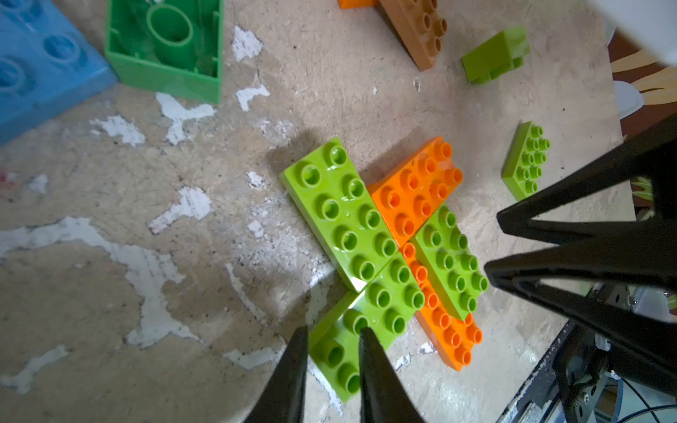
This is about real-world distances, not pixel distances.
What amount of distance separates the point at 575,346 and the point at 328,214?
307 mm

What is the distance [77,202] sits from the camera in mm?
83

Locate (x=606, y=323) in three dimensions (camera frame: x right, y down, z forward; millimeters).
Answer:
(113, 45, 98)

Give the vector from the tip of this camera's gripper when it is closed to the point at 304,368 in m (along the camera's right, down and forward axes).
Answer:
(-0.011, 0.002, -0.012)

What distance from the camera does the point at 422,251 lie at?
0.13 metres

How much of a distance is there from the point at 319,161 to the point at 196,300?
7.5cm

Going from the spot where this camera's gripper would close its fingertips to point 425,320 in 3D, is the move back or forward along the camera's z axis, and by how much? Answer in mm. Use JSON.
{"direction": "forward", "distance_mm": 47}

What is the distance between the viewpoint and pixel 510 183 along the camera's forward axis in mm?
205

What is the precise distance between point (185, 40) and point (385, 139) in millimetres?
108

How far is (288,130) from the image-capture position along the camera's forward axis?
0.12m

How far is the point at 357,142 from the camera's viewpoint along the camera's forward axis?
5.45 inches

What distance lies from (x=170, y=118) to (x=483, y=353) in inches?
9.71

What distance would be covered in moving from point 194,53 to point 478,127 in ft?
0.66

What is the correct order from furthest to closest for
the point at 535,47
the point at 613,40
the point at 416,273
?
the point at 613,40
the point at 535,47
the point at 416,273

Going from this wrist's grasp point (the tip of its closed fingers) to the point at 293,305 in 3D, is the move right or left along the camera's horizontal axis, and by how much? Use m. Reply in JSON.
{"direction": "left", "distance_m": 0.021}

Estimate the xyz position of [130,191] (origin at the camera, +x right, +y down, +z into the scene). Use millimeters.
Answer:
(-78, -6, 90)

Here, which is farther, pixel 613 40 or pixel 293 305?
pixel 613 40

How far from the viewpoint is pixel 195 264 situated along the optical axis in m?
0.10

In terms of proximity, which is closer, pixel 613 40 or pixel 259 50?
pixel 259 50

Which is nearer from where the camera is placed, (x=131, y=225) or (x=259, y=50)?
(x=131, y=225)

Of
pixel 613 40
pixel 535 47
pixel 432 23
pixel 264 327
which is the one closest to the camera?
pixel 264 327

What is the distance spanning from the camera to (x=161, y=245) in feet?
0.31

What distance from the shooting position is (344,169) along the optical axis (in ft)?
0.36

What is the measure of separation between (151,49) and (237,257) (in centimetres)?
8.3

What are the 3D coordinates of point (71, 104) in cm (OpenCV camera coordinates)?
(-9.1, -3.4, 8.2)

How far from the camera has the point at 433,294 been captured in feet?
0.47

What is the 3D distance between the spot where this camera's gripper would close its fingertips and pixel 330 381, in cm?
2.6
